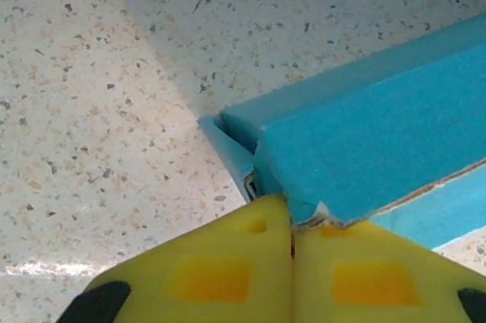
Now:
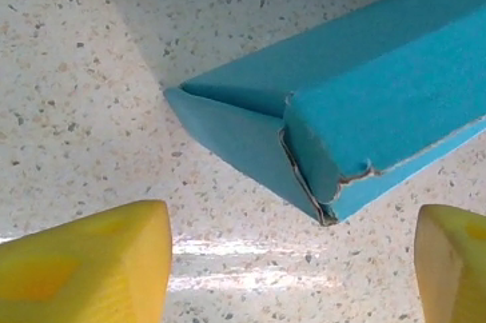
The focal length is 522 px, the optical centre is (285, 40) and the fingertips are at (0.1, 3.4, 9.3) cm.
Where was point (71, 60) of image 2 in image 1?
[102, 103]
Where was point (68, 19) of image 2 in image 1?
[97, 59]
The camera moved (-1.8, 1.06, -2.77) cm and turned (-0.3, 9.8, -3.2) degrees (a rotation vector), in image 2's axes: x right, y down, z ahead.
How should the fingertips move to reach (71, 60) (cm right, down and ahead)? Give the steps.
Match in image 1: (102, 103)
Lens distortion: small
With the camera's turn undone = (102, 103) rotated by (0.3, -9.8, 3.2) degrees = (-9, 91)
Parallax in x = -9 − 71 = -80 px
Pixels from centre = -9 − 285 = -294 px
Depth = (focal length × move right − pixels from centre × move ahead) ÷ parallax = (522 × (-1.8) − (-294) × (-2.77)) ÷ (-80) = (-939.6 − 814.38) ÷ (-80) = -1753.98 ÷ (-80) = 21.9 cm
Right of the camera = (x − centre x) × depth ÷ focal length = (71 − 285) × 21.9 ÷ 522 = -9.0 cm
Down from the camera = (y − centre y) × depth ÷ focal length = (60 − 40) × 21.9 ÷ 522 = 0.8 cm
From the fingertips = (right, down, depth) − fingertips = (-9.0, 0.8, 21.9) − (0.1, 3.4, 9.3) = (-9.1, -2.6, 12.6) cm
Between the fingers? no
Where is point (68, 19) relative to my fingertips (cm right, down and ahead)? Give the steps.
Match in image 1: (97, 59)
Lens distortion: small
With the camera's turn undone = (97, 59) rotated by (0.3, -9.8, 3.2) degrees = (-12, 44)
Parallax in x = -12 − 68 = -80 px
Pixels from centre = -12 − 285 = -297 px
Depth = (focal length × move right − pixels from centre × move ahead) ÷ parallax = (522 × (-1.8) − (-297) × (-2.77)) ÷ (-80) = (-939.6 − 822.69) ÷ (-80) = -1762.29 ÷ (-80) = 22.0 cm
Right of the camera = (x − centre x) × depth ÷ focal length = (68 − 285) × 22.0 ÷ 522 = -9.1 cm
Down from the camera = (y − centre y) × depth ÷ focal length = (19 − 40) × 22.0 ÷ 522 = -0.9 cm
From the fingertips = (right, down, depth) − fingertips = (-9.1, -0.9, 22.0) − (0.1, 3.4, 9.3) = (-9.2, -4.3, 12.7) cm
Between the fingers? no
